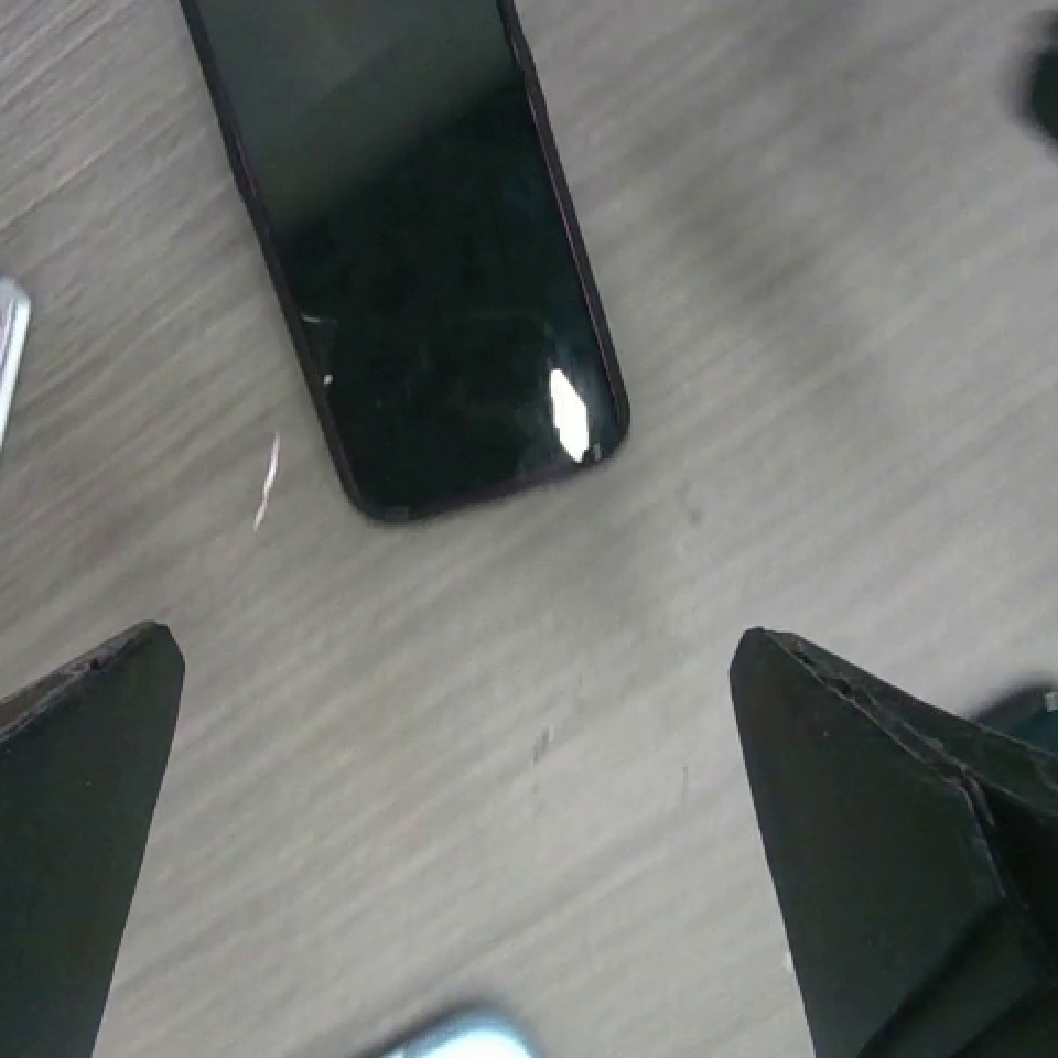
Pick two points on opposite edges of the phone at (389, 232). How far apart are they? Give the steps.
Actual span ≈ 7.5 cm
Endpoints: (270, 270), (563, 179)
Apparent span = sqrt((563 - 270)^2 + (270 - 179)^2) = 307 px
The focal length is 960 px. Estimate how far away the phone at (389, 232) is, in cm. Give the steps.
Depth = focal length * actual span / apparent span = 960 * 7.5 / 307 = 23.5 cm
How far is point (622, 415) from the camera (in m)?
0.242
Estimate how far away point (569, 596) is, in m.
0.259
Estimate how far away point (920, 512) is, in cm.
25.7
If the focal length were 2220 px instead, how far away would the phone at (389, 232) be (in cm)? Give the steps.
Depth = focal length * actual span / apparent span = 2220 * 7.5 / 307 = 54.2 cm
